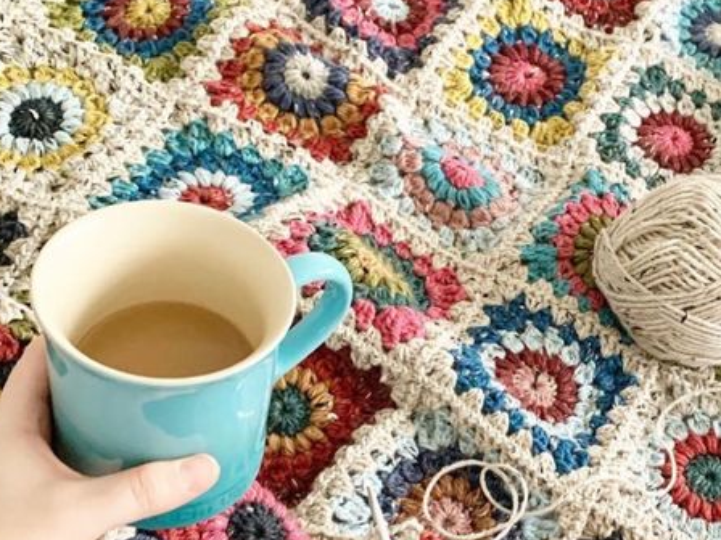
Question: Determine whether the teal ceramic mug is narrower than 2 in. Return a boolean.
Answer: False

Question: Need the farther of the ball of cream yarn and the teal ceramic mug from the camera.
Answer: The ball of cream yarn.

